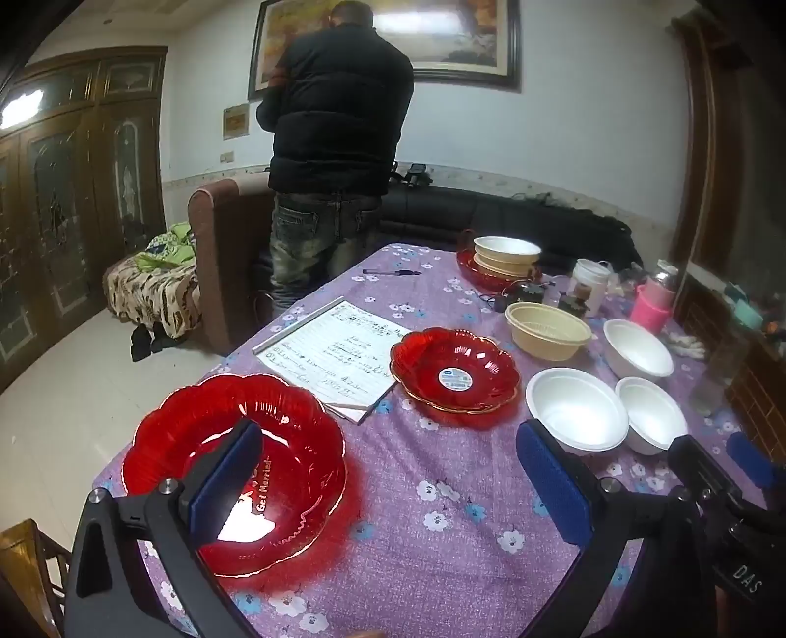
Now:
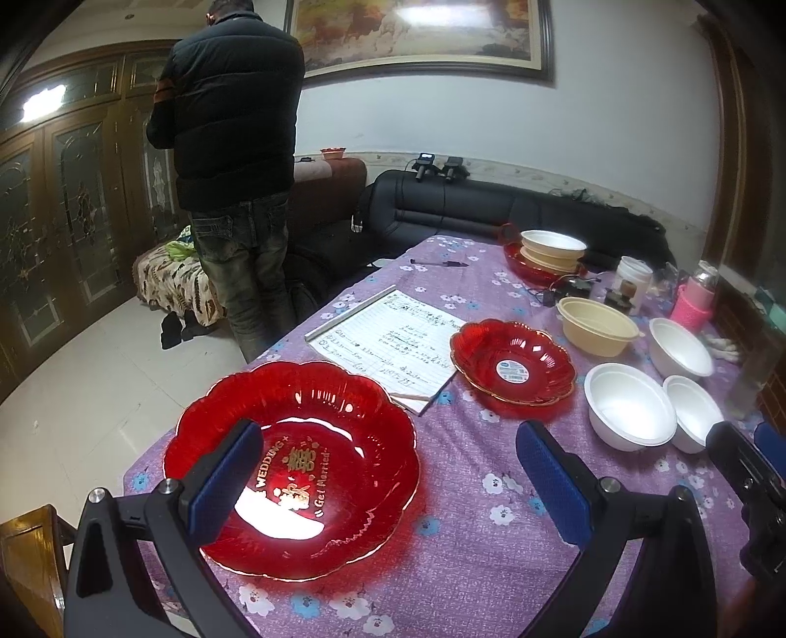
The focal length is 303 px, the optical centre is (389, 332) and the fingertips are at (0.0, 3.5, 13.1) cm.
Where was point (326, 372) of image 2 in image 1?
[268, 385]
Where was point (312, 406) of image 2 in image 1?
[255, 417]
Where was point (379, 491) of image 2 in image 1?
[312, 497]
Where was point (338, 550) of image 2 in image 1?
[275, 551]
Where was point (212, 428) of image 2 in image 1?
[166, 438]
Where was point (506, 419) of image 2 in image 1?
[446, 427]
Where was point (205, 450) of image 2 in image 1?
[160, 459]
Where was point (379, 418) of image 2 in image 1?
[313, 428]
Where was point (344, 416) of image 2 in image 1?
[284, 426]
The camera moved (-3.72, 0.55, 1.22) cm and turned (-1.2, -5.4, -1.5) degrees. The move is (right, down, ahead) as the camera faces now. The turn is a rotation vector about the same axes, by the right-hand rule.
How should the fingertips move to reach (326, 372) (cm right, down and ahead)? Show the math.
Same point in image 1: (268, 385)
Lens distortion: too large to triangulate
Depth by eye ≈ 28.1 cm
Right of the camera ≈ -6.0 cm
Down from the camera ≈ 3.8 cm
From the fingertips = (right, down, depth) - fingertips = (-6.0, 3.8, 28.1) - (0.0, 3.5, 13.1) = (-6.0, 0.3, 15.0) cm
Would closing now pinch that exact spot? no
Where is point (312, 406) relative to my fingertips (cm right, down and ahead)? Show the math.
Same point in image 1: (255, 417)
Lens distortion: too large to triangulate
Depth by eye ≈ 27.8 cm
Right of the camera ≈ -7.5 cm
Down from the camera ≈ 7.2 cm
From the fingertips = (right, down, depth) - fingertips = (-7.5, 7.2, 27.8) - (0.0, 3.5, 13.1) = (-7.5, 3.7, 14.7) cm
Would closing now pinch that exact spot? no
